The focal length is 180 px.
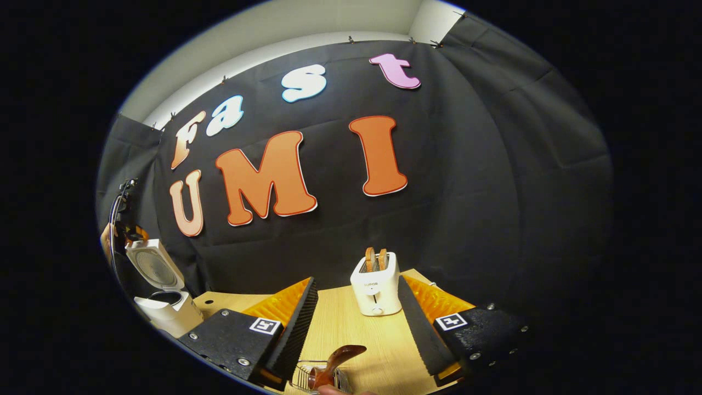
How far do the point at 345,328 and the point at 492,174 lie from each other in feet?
2.345

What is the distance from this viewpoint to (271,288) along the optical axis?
23.99 inches

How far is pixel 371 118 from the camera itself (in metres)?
0.554

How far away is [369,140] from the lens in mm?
560

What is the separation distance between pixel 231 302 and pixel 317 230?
635 millimetres

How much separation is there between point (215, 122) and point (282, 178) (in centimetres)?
51.7

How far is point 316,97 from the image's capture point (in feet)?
1.786

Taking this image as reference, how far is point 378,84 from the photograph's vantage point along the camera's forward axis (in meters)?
0.549

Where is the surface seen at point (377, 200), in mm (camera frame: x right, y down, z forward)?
(86, -6, 586)

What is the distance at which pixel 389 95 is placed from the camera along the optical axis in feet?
1.815

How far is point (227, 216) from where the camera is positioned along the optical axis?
0.551 m

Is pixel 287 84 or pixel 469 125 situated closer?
pixel 469 125

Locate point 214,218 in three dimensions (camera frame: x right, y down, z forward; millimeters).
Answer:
(-560, 73, 549)

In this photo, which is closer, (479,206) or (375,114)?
(479,206)

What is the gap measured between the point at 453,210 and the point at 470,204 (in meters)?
0.071

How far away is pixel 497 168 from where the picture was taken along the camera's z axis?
1.403 ft
